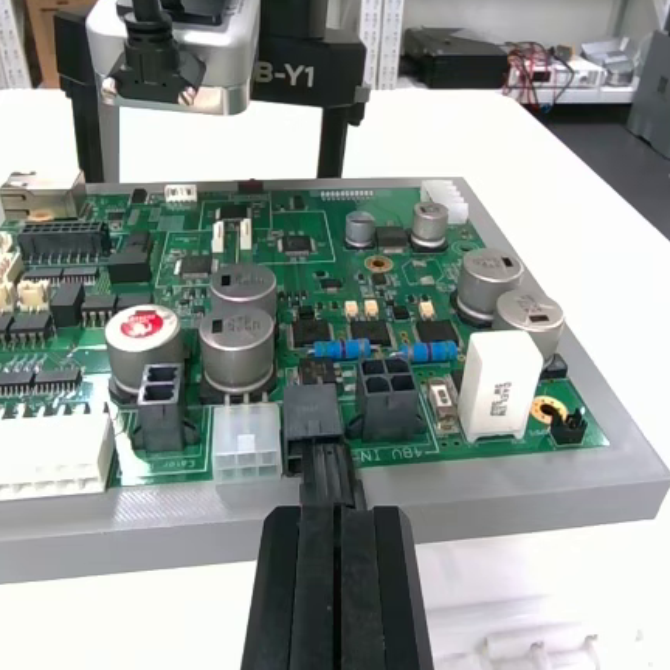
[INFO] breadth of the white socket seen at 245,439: 0.6 inches
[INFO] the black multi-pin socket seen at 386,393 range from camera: 5.3 inches
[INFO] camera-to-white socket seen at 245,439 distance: 5.0 inches
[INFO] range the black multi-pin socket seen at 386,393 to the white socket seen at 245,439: 1.2 inches
